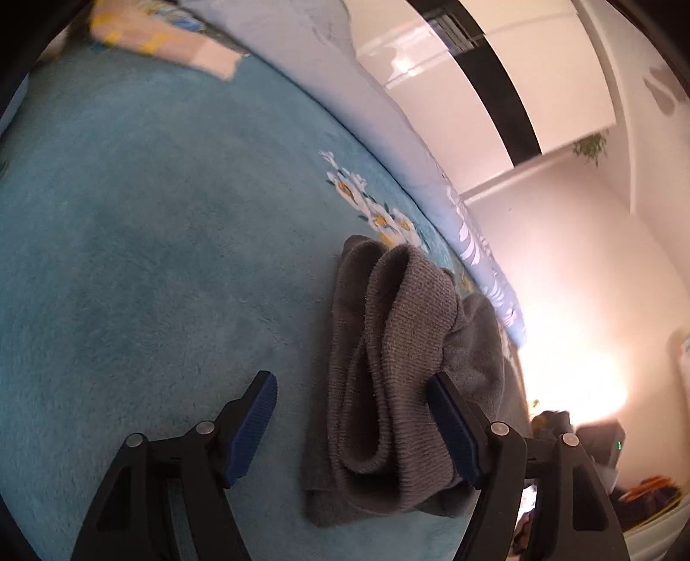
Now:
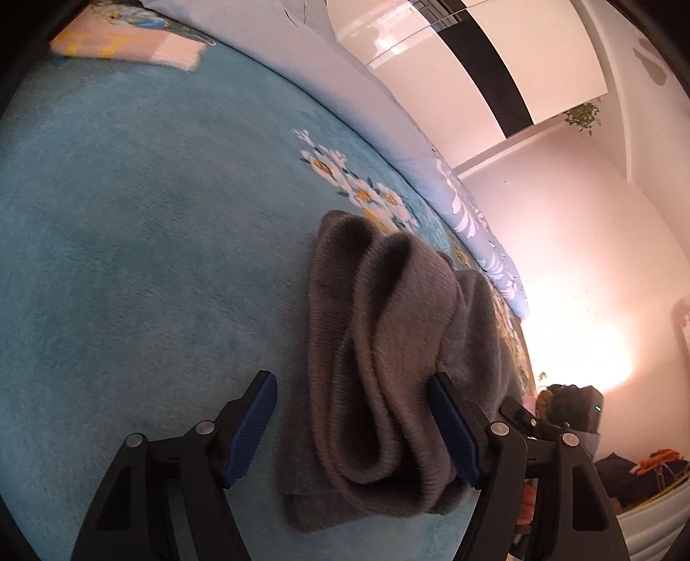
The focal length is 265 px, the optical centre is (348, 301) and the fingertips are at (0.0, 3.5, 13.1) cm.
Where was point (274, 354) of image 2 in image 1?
[303, 363]
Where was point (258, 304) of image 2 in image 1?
[291, 316]
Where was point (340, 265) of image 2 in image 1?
[359, 286]
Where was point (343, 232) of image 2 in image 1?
[361, 256]
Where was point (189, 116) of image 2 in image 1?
[227, 127]
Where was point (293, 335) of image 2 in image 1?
[320, 348]
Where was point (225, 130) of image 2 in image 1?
[260, 145]
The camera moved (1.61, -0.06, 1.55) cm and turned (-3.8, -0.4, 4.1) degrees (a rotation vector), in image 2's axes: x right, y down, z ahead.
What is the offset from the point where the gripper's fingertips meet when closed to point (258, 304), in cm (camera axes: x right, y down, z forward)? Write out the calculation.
In image 1: (291, 316)
Lens distortion: too large to triangulate
Depth by eye ≈ 13.1 cm
Right of the camera ≈ -4.7 cm
Down from the camera ≈ 0.1 cm
Offset = (right, down, depth) - fingertips = (-4.7, 0.1, 13.1) - (0.0, 3.5, 13.1) = (-4.7, -3.4, 0.0) cm
Would the fingertips close on that exact spot? no
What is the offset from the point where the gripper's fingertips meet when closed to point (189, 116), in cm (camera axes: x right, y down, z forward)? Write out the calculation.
In image 1: (227, 127)
Lens distortion: too large to triangulate
Depth by eye ≈ 13.2 cm
Right of the camera ≈ -11.8 cm
Down from the camera ≈ -13.6 cm
Offset = (right, down, depth) - fingertips = (-11.8, -13.6, 13.2) - (0.0, 3.5, 13.1) = (-11.8, -17.1, 0.1) cm
Would the fingertips close on that exact spot? no
